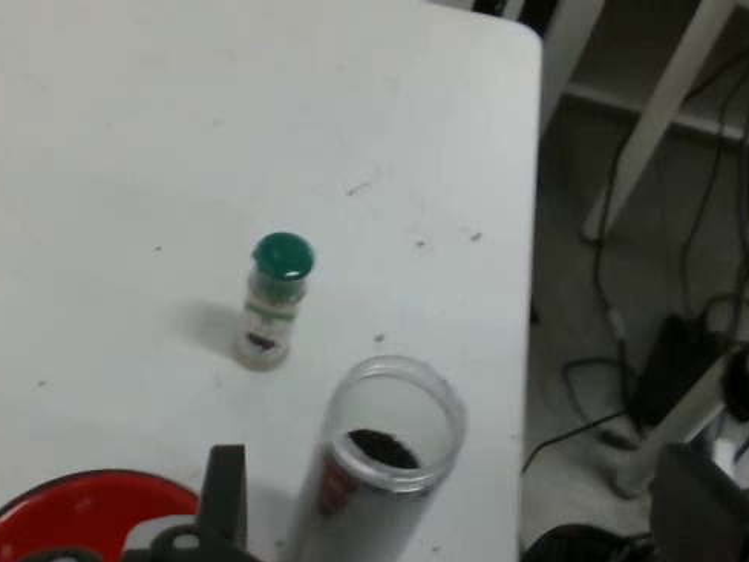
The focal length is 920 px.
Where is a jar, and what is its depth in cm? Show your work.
Position in the image: (382, 458)
Edge pixels: (318, 445), (430, 498)
Span in the image = sqrt((430 - 318)**2 + (498 - 445)**2) = 124 px
Physical span ~ 5.7 cm
Distance from the camera = focal length * physical span / span in the image = 920 * 5.7 / 124 = 42.3 cm
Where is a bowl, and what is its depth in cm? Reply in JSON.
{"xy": [39, 535], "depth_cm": 49.9}
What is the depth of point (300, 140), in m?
0.76
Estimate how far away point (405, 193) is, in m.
0.74
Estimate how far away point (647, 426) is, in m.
1.29
